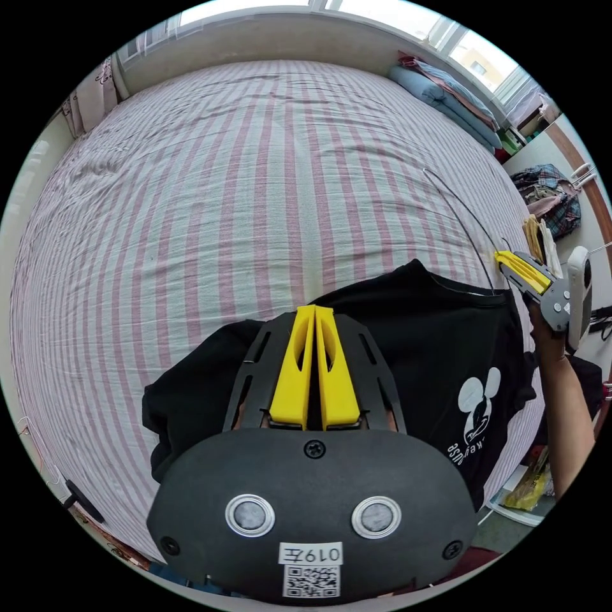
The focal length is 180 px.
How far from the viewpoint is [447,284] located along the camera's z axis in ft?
0.707

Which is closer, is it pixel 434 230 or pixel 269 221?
pixel 269 221

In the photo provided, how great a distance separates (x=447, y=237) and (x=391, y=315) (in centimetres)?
18.4

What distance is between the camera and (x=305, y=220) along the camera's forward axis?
197mm

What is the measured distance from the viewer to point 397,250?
0.688 ft

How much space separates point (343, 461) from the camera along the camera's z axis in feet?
0.145

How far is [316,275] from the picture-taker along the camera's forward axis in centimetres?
19.2

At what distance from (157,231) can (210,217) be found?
3.01 inches

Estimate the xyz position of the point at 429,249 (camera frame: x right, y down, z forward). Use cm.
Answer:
(17.4, -8.9, 21.9)

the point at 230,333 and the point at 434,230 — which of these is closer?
the point at 230,333

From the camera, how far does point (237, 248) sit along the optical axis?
0.180 metres

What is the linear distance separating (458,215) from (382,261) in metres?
0.237

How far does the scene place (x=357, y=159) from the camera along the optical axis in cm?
22.1

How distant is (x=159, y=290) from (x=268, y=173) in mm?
200

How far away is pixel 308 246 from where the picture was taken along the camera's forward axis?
7.64 inches

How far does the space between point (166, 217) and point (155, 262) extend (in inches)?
2.50

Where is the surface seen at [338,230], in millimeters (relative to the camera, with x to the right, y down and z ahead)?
(34, -96, 202)

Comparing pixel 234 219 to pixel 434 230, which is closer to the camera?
pixel 234 219

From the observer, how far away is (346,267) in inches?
7.80

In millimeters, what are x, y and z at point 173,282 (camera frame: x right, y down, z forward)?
(-151, -32, 164)

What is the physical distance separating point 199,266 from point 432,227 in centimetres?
32.8
